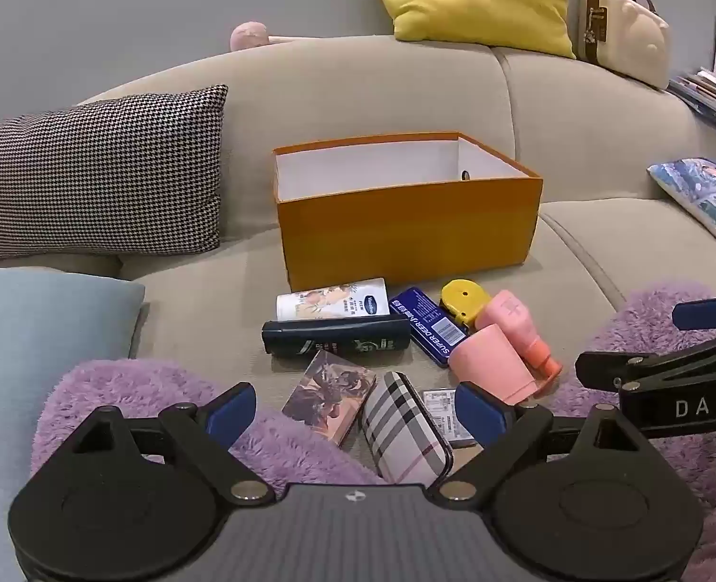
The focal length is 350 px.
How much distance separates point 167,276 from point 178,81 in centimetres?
26.8

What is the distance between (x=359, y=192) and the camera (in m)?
0.317

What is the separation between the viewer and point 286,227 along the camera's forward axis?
32.4 cm

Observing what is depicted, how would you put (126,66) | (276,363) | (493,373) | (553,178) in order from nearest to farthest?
(493,373) → (276,363) → (126,66) → (553,178)

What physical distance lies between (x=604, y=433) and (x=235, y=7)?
0.665m

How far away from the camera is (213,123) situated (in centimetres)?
38.6

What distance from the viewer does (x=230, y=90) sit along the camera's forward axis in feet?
1.312

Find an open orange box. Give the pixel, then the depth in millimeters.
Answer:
[408,227], 354 millimeters

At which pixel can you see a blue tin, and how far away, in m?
(426,325), 0.343 m

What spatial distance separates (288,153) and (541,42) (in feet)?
1.723

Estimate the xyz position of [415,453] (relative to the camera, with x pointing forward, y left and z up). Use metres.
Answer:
(0.217, -0.038, -0.108)

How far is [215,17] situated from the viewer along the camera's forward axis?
0.414m

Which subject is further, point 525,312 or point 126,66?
point 126,66

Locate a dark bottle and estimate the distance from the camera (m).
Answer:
[336,339], 0.320 m

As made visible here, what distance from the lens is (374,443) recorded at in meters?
0.255

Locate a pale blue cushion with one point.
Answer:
(35, 327)

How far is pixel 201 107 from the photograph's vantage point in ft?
1.208

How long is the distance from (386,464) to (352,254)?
0.681ft

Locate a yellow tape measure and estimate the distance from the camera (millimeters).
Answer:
(462, 298), 360 millimeters

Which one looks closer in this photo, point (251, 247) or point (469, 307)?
point (469, 307)

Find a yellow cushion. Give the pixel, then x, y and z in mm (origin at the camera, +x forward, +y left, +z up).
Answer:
(481, 13), at (411, -200, 446)

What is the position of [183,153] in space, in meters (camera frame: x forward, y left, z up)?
(0.385, 0.218, 0.175)

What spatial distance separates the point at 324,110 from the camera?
0.450 meters
